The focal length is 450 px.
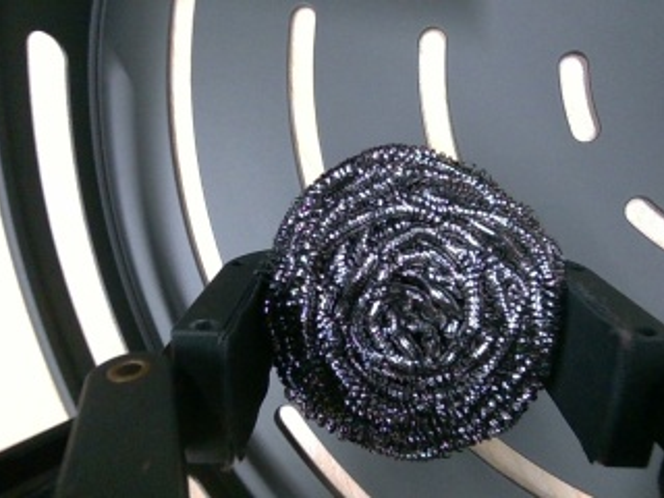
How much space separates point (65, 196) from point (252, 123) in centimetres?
6.4

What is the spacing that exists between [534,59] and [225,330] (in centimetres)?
11.9

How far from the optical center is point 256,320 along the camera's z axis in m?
0.079

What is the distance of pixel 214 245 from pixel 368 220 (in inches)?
3.53

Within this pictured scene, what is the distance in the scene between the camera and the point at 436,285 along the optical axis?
6.5 centimetres

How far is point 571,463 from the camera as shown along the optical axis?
0.131 meters

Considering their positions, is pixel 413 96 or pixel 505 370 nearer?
pixel 505 370

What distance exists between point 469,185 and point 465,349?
25 millimetres

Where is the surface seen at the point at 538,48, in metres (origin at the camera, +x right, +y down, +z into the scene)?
(0.061, -0.059, 0.129)

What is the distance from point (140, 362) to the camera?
0.226ft

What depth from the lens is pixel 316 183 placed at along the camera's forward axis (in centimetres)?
7.7

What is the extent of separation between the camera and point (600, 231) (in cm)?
12.8

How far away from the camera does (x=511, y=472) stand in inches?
5.28

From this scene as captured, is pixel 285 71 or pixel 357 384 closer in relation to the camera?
pixel 357 384

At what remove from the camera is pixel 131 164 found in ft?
0.497

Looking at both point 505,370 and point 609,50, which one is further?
point 609,50

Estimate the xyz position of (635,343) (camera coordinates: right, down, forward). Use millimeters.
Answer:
(43, 13, 61)

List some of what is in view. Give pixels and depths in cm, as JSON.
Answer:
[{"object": "round steel-wool scourer", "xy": [416, 312], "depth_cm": 6.6}]
